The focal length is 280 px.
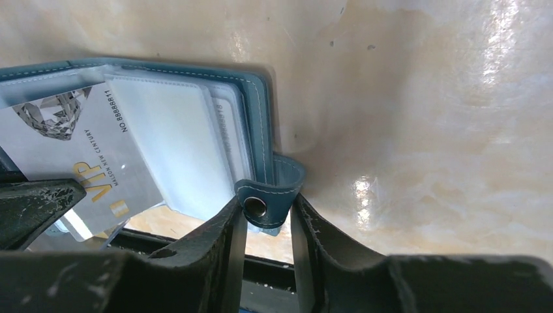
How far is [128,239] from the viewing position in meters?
0.29

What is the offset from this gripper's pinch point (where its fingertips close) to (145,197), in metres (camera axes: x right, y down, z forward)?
(-0.079, 0.004, 0.028)

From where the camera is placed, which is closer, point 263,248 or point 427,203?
point 427,203

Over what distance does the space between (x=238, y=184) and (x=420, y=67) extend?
0.09m

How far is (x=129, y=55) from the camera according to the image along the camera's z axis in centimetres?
13.0

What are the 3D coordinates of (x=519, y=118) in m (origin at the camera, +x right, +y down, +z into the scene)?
(0.077, -0.013, 0.088)

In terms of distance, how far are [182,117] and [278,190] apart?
5.5 centimetres

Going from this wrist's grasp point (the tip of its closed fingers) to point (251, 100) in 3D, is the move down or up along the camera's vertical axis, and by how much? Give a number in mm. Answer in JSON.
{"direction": "up", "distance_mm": 44}

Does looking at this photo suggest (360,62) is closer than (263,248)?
Yes

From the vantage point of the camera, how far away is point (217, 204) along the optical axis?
16.1cm

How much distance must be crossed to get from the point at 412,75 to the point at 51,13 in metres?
0.16

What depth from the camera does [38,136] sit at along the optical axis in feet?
0.43

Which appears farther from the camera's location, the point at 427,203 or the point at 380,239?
the point at 380,239

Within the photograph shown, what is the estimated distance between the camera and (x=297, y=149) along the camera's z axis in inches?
5.08

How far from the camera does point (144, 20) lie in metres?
0.12

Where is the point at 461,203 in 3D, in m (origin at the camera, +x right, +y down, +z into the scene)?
(0.076, 0.018, 0.116)

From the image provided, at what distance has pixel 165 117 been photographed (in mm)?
133

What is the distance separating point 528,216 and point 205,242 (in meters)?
0.12

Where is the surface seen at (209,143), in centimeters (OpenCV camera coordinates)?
(-3.2, -0.7, 13.2)

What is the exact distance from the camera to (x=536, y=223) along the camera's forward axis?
10.9cm

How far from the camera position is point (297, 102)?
11.4cm

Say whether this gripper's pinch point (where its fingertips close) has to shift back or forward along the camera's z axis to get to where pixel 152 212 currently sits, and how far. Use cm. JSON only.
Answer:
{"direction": "forward", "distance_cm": 7.5}

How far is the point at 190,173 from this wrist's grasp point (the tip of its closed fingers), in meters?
0.04

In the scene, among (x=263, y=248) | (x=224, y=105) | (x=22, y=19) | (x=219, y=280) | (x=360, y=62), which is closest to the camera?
(x=219, y=280)

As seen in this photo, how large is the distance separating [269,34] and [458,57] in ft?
0.20

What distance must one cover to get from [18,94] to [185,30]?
0.08 metres

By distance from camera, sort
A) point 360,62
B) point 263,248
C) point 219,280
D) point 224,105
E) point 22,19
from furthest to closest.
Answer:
point 263,248
point 22,19
point 224,105
point 360,62
point 219,280
